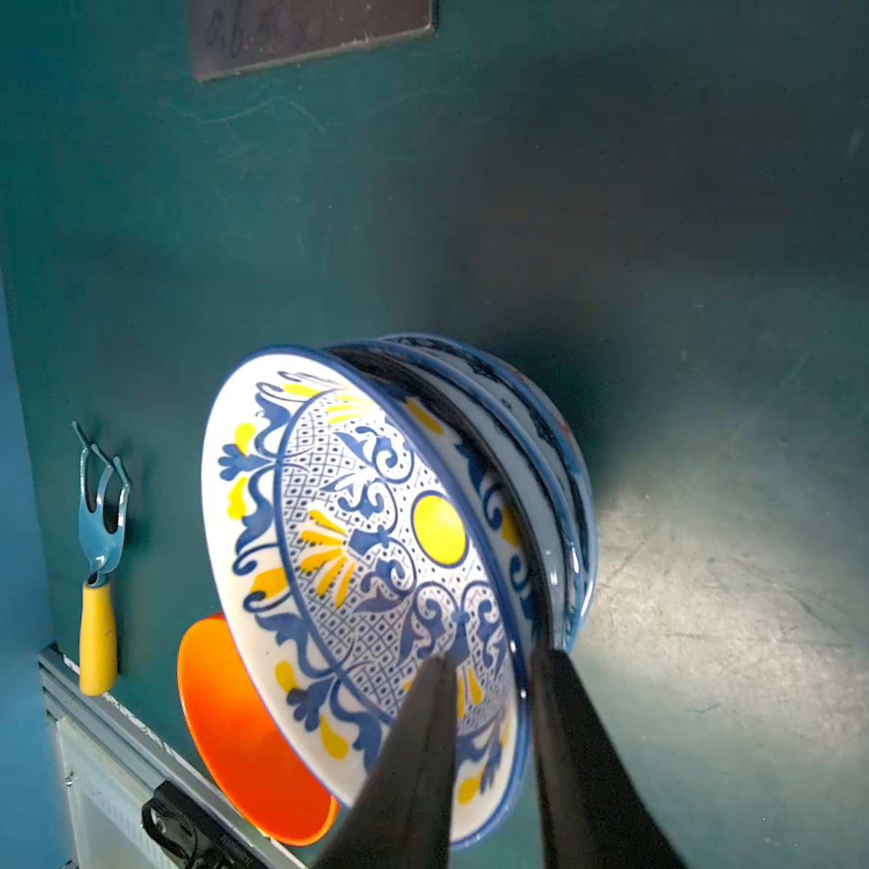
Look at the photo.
Give the straight-line distance between the glossy orange bowl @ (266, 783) and the tool tip. (in mm) Just the number.
245
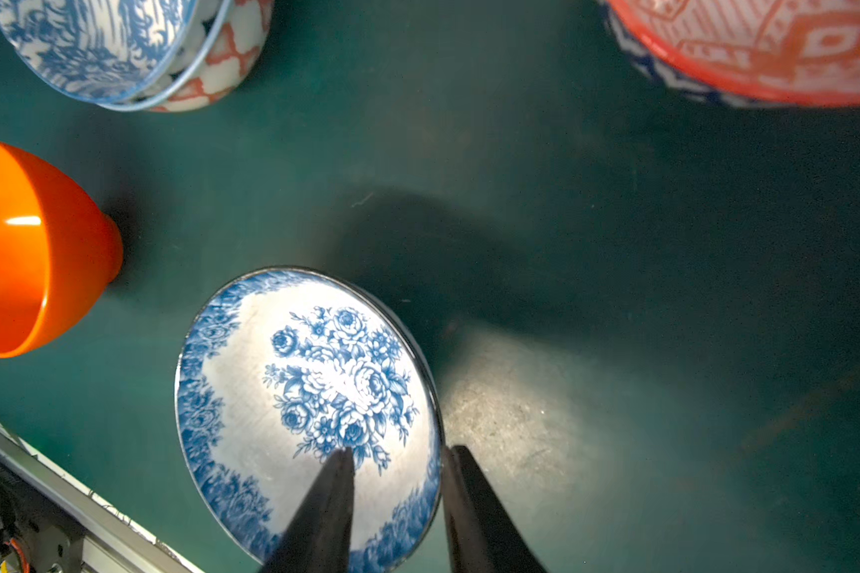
Give the straight-line distance between the blue-and-white floral bowl @ (303, 375) and the tool tip. (in mm) Just the number.
81
